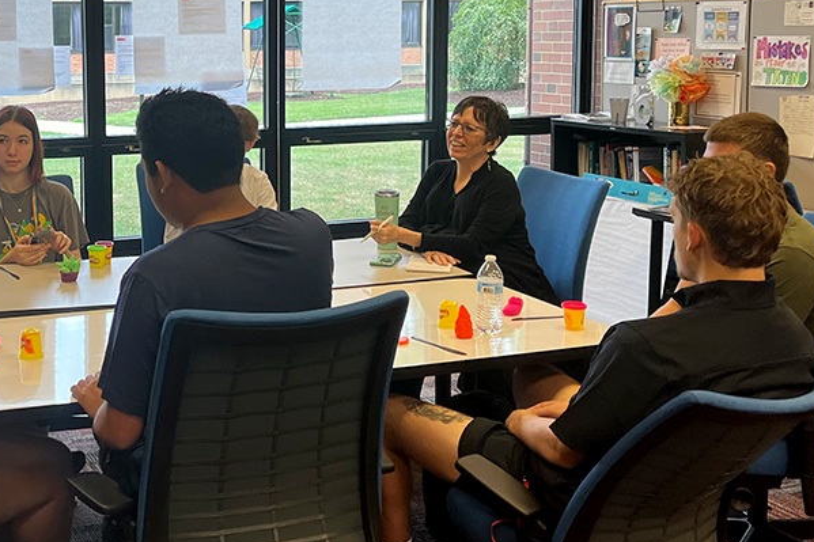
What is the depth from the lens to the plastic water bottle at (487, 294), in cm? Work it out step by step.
Edge pixels: (490, 254), (489, 335)
Physical size across the view ≈ 22.6 cm
Size in the image = sqrt((490 - 489)^2 + (335 - 254)^2) = 81 px
Focal length ≈ 1130 px
Depth = focal length * physical size / size in the image = 1130 * 22.6 / 81 = 315.3 cm
